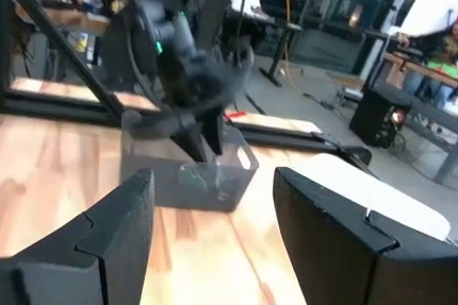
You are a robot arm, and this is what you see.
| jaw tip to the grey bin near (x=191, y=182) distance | 367 millimeters. |
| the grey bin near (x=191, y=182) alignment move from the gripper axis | Left by 9 millimeters and down by 178 millimeters. |
